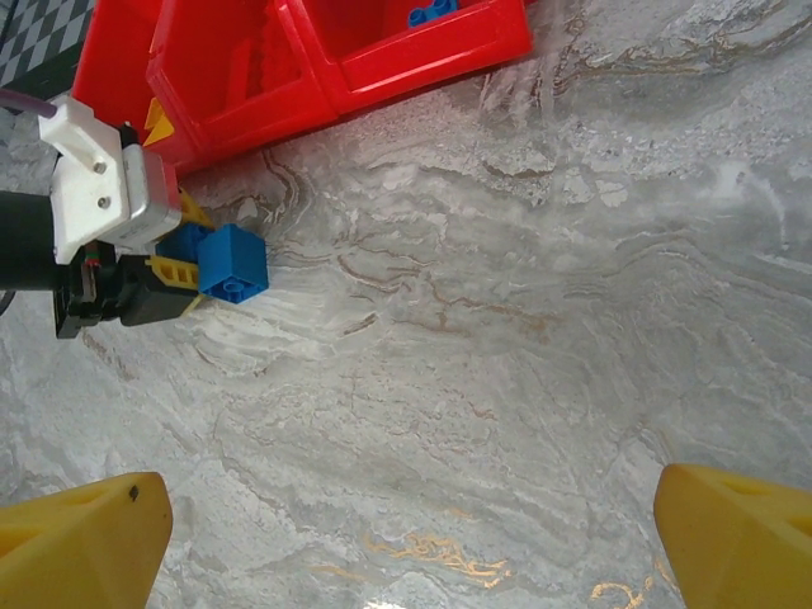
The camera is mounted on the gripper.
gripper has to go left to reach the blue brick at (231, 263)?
Yes.

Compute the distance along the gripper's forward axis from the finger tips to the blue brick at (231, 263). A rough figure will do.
Approximately 22 cm.

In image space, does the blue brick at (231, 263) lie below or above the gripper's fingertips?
Above.

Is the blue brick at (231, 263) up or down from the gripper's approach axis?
Down.

